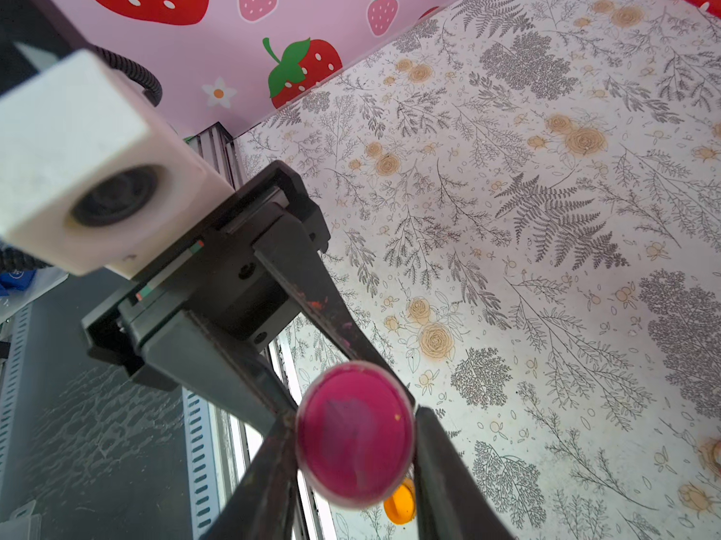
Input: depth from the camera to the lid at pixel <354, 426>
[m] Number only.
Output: 0.085
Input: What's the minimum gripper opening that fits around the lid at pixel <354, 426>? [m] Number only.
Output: 0.031
